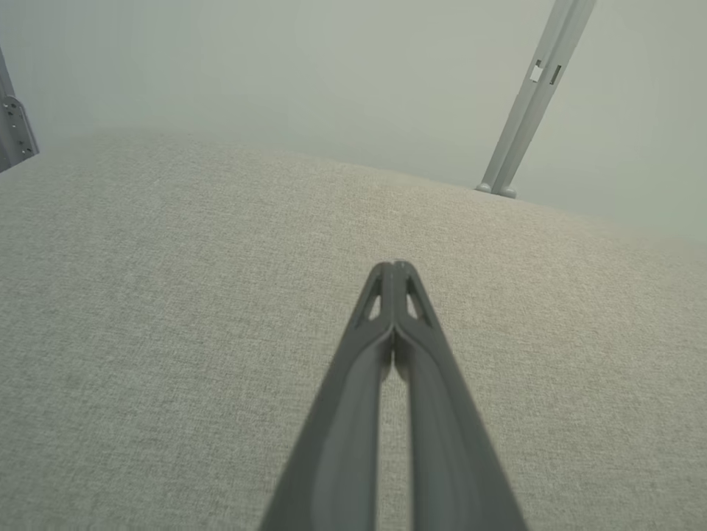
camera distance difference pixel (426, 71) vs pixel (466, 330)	37.8 centimeters.
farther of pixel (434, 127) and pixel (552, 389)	Pixel (434, 127).
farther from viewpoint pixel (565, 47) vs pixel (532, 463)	Pixel (565, 47).
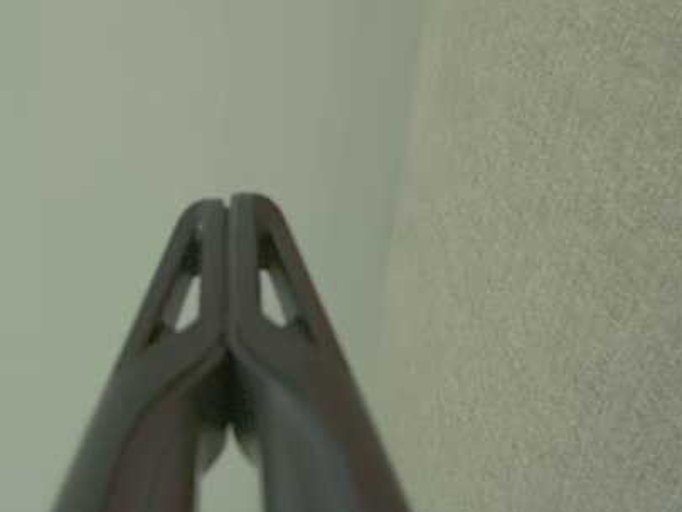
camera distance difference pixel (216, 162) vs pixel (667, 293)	48.2 centimeters.
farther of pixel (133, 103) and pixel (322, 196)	Pixel (322, 196).
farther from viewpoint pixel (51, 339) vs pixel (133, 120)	Pixel (51, 339).
